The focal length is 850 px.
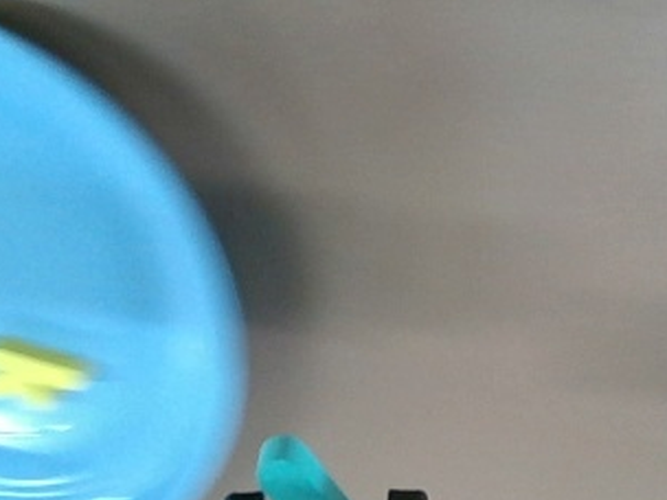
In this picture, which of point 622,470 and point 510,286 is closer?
point 510,286

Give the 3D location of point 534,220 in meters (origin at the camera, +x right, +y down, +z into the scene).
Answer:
(0.056, -0.008, 0.236)

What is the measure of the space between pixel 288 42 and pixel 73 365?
0.421ft

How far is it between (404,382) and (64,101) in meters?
0.130

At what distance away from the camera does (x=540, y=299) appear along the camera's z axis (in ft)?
0.805

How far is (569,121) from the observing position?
0.221 metres

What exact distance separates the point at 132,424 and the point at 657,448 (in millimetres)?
167

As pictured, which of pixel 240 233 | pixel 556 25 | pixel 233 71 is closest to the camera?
pixel 556 25

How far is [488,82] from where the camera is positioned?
0.221 metres

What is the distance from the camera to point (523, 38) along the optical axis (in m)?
0.214

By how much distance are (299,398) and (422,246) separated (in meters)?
0.068

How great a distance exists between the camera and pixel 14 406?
29.2cm

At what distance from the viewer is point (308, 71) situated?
22.9cm

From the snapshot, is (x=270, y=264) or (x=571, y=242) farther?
(x=270, y=264)

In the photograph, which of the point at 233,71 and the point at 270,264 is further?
the point at 270,264

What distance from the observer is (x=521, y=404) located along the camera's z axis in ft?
0.862

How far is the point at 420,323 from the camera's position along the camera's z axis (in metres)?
0.257

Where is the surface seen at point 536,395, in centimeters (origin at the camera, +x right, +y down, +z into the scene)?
(6.3, 4.5, 26.0)

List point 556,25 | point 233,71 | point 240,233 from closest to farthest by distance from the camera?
point 556,25 < point 233,71 < point 240,233

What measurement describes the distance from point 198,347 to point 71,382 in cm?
5.1

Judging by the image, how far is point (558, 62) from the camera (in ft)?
0.707

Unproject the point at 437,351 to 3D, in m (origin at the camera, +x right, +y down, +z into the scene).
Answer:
(0.032, 0.031, 0.260)

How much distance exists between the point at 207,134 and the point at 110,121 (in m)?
0.029
